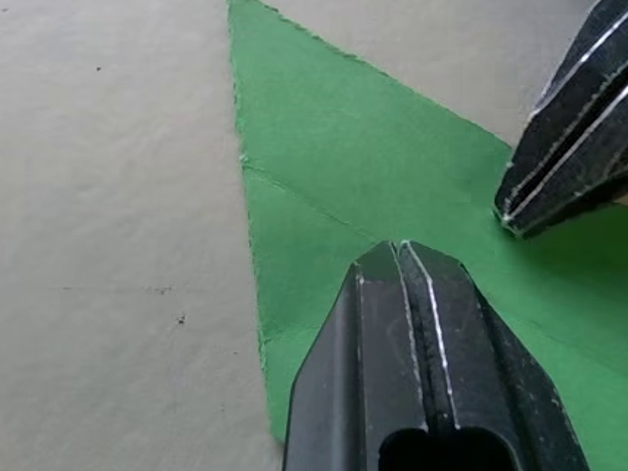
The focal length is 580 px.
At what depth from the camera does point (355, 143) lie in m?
0.114

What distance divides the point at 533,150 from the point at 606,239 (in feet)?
0.078

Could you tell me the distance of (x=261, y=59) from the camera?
124 millimetres

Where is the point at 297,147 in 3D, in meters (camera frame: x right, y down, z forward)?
(-0.003, -0.017, 0.113)

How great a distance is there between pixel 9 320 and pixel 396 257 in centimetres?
6.2

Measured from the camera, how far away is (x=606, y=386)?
0.307 ft

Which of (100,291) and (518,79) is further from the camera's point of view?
(518,79)

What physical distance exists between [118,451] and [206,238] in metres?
0.036

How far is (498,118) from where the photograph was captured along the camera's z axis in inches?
4.74

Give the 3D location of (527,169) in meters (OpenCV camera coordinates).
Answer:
(0.038, -0.012, 0.102)

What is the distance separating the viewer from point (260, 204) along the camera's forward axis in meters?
0.106

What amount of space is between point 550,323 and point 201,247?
0.062 metres

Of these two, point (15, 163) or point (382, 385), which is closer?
point (382, 385)

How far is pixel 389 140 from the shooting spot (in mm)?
115

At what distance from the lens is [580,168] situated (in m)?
0.095

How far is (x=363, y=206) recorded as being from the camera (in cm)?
10.6

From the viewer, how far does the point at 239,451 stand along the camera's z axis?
0.284 feet

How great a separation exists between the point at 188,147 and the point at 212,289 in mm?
30

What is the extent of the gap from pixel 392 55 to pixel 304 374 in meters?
0.083

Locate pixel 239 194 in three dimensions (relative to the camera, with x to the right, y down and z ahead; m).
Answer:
(-0.013, -0.008, 0.107)

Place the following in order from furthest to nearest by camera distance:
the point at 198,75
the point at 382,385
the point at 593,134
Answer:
the point at 198,75
the point at 593,134
the point at 382,385

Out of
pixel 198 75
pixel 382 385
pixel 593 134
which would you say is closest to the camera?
pixel 382 385

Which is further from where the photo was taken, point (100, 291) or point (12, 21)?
point (12, 21)
